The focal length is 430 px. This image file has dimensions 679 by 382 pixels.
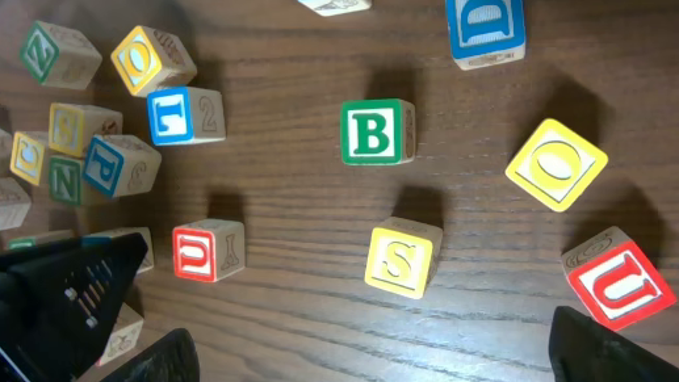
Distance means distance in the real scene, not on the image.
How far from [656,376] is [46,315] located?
9.93 inches

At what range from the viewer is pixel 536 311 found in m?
0.208

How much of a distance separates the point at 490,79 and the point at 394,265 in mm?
102

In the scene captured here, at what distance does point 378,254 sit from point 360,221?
1.48 inches

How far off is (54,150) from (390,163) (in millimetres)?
229

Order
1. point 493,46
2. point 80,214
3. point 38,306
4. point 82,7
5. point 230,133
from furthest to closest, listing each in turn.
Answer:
point 80,214, point 82,7, point 230,133, point 38,306, point 493,46

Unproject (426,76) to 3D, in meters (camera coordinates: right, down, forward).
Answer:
(0.045, -0.059, 0.217)

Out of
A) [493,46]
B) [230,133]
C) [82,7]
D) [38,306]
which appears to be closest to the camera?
[493,46]

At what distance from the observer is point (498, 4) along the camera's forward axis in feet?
0.567

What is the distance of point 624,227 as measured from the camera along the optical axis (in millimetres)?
189

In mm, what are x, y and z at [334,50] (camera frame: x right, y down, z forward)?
(-2, -77, 235)

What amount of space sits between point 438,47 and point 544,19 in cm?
5.0

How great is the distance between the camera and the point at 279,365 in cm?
27.3

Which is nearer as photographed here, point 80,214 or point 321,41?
point 321,41

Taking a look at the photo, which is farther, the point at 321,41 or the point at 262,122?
the point at 262,122

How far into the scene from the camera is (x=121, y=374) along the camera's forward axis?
0.073 meters

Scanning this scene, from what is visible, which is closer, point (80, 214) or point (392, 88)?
point (392, 88)

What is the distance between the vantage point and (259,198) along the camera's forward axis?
0.264 m

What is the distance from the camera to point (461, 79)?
0.210 metres

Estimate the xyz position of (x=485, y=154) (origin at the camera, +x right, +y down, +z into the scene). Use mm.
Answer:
(73, -18, 210)

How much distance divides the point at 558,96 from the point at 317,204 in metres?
0.138

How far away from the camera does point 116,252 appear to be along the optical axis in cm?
26.9

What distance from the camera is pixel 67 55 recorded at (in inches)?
11.04
